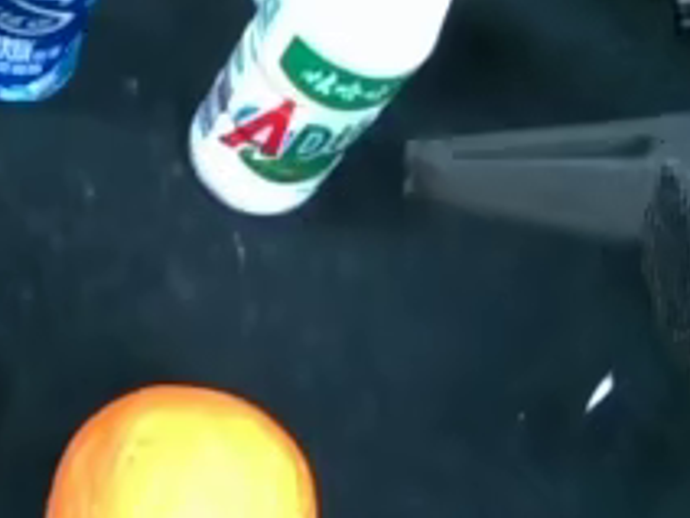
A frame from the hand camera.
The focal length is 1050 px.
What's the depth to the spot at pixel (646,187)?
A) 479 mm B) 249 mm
B) 249 mm

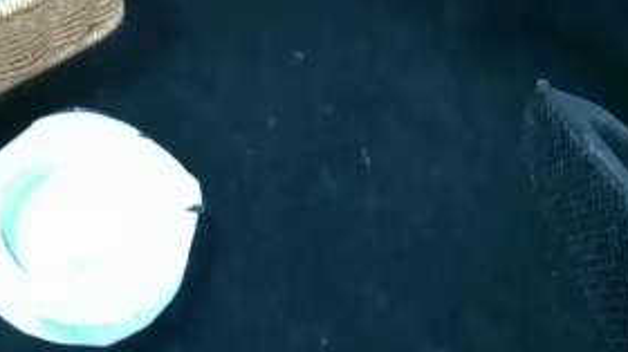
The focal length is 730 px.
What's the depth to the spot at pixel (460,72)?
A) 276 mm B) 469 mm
B) 469 mm

